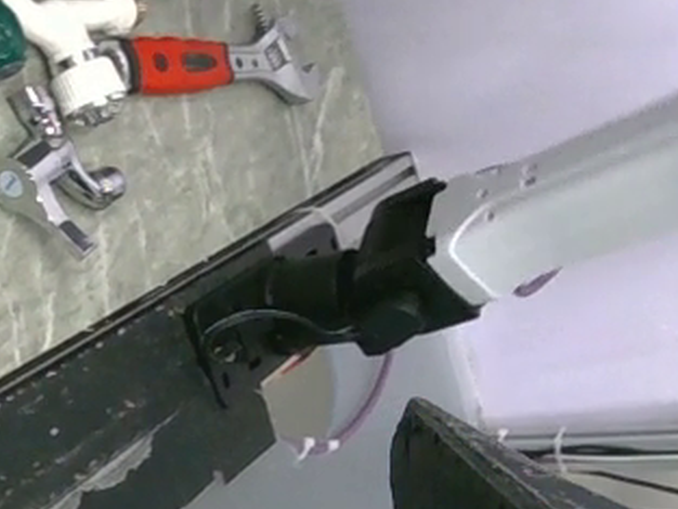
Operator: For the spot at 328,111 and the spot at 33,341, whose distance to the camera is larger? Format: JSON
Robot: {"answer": "spot at 328,111"}
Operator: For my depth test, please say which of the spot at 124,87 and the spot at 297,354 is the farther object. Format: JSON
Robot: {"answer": "spot at 297,354"}
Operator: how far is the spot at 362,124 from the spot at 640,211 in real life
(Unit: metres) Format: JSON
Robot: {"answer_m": 0.380}
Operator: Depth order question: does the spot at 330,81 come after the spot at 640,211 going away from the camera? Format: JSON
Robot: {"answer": true}
